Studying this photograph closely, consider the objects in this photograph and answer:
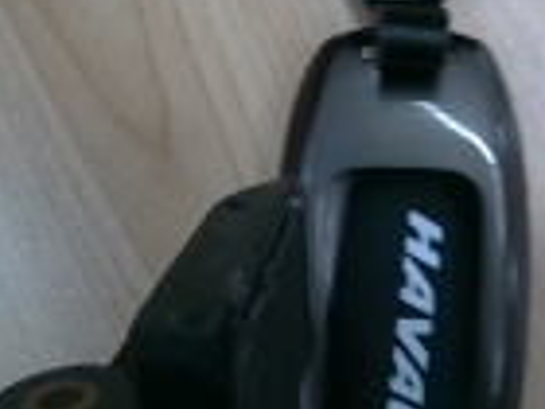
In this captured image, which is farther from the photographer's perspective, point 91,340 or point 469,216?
point 91,340

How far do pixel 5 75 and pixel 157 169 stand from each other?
0.03 metres

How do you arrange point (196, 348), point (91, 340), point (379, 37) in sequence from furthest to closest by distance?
point (91, 340) > point (379, 37) > point (196, 348)

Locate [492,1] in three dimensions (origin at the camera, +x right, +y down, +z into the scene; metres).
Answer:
(0.040, -0.037, 0.150)

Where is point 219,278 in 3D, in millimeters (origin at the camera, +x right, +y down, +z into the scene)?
(-4, 7, 80)

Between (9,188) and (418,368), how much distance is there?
8.0 cm

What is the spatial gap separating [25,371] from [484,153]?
0.09 meters

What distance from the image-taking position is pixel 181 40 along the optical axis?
159 millimetres

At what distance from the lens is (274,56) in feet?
0.51

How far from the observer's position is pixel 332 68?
0.446 ft

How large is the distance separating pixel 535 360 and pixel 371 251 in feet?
0.12

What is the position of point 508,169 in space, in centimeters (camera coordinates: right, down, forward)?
(3.7, -0.6, 13.0)

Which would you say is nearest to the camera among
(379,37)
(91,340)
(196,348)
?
(196,348)

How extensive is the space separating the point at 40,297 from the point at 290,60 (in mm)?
61

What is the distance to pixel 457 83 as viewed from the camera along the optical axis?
0.13m

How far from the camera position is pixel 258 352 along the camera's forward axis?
78mm

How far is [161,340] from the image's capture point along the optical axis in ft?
0.24

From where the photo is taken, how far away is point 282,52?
0.511 feet

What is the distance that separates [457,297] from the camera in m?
0.13

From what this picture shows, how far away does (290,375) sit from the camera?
0.09 meters

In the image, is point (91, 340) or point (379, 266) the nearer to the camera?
point (379, 266)

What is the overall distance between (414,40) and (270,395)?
0.215 ft
